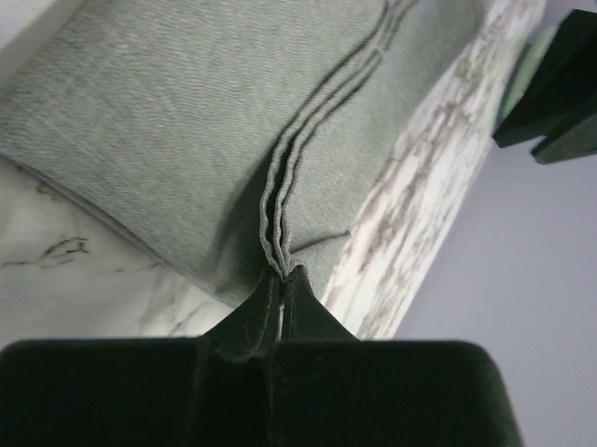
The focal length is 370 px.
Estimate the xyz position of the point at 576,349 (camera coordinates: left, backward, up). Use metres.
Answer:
(-0.405, -0.532, -0.183)

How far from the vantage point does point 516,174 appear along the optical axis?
676 millimetres

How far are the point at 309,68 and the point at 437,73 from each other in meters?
0.13

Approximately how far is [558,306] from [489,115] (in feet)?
1.03

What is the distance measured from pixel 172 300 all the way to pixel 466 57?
0.35 m

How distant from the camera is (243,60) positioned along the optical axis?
0.13m

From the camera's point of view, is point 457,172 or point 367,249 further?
point 457,172

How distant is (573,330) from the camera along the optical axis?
0.54 metres

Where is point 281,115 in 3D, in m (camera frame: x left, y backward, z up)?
(0.009, -0.158, 0.048)

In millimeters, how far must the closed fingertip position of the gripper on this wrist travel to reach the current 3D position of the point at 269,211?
33

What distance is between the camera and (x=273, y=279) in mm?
127

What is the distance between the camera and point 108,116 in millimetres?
103

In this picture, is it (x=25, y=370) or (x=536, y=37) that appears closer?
(x=25, y=370)

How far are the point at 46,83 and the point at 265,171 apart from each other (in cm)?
8.8

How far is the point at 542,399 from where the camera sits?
0.52 metres

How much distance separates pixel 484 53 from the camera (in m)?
0.40

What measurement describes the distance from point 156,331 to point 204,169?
0.239 feet

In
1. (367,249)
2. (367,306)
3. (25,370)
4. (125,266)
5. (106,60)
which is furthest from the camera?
(367,306)

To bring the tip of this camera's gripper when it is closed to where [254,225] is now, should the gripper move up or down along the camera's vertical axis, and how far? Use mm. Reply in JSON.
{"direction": "up", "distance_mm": 19}

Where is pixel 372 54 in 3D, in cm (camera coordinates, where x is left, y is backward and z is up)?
(-3.7, -19.0, 8.9)

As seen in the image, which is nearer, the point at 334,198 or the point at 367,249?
the point at 334,198

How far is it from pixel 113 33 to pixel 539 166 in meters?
0.75

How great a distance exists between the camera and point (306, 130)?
0.561 ft

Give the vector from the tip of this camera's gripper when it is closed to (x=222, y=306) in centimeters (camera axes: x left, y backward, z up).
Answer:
(3.4, -3.8, -2.2)

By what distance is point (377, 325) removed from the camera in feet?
1.59

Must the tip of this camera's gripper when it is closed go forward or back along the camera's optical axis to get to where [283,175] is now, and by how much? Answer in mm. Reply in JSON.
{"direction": "forward", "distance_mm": 21}

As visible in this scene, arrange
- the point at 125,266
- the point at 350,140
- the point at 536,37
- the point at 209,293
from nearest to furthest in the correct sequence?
the point at 125,266 → the point at 209,293 → the point at 350,140 → the point at 536,37
